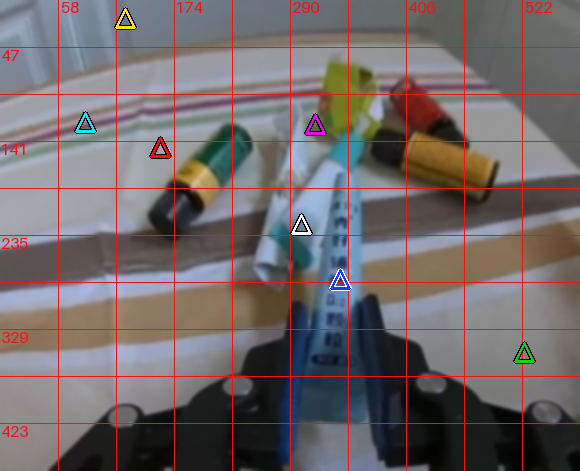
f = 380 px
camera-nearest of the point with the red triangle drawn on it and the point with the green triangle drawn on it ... the point with the green triangle drawn on it
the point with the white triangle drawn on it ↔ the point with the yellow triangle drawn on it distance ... 57.7 cm
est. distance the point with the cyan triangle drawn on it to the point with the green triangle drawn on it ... 31.2 cm
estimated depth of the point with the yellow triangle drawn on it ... 51.4 cm
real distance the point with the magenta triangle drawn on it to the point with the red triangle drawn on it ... 10.0 cm
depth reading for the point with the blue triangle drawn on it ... 12.2 cm
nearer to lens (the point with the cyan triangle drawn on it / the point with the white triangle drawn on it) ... the point with the white triangle drawn on it
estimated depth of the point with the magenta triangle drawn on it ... 23.7 cm
